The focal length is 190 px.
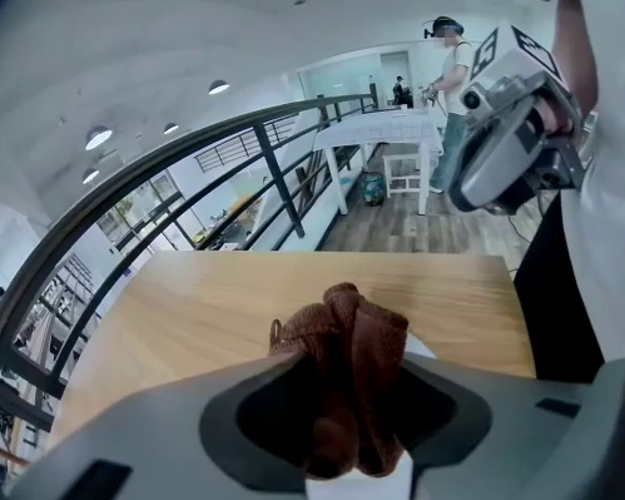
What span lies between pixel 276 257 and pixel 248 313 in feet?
0.320

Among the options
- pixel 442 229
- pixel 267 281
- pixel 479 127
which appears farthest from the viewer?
pixel 442 229

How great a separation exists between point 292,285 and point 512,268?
1.392m

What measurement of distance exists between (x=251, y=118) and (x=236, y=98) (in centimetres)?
559.6

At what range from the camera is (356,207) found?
1.789 m

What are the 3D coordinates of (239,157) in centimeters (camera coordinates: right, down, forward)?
(-237.0, -294.3, 568.2)

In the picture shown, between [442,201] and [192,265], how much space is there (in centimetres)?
189.3

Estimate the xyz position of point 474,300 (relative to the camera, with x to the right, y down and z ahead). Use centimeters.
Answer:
(15.3, 4.8, 13.8)

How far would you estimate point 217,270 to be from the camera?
32.3 cm

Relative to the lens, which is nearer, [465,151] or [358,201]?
[465,151]

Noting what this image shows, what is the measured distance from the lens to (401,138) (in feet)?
3.487

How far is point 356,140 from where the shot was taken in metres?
1.194

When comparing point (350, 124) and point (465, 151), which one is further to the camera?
point (350, 124)

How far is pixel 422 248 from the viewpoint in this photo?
1169 mm

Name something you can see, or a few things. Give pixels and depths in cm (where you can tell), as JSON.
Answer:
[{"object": "plate", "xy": [361, 495]}, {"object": "bunched brown cloth", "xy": [348, 367]}, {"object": "standing person", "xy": [452, 87]}, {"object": "black railing", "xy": [191, 186], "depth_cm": 581.9}]

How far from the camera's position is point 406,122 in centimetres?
103.2

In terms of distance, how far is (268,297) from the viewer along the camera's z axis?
0.235m

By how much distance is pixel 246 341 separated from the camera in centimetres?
19.6
